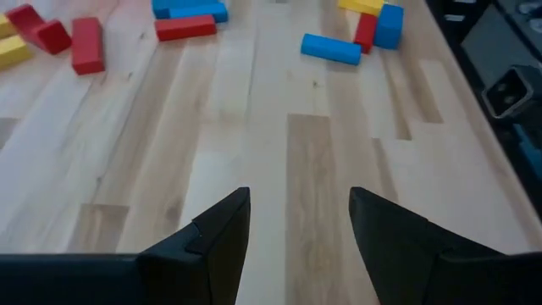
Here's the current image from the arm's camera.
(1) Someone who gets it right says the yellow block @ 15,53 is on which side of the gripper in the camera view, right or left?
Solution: Left
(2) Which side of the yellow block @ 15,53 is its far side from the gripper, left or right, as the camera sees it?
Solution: Left
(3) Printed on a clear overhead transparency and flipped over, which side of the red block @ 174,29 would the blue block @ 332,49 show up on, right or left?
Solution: Left
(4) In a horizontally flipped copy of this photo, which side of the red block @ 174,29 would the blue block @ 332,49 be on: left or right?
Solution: Left
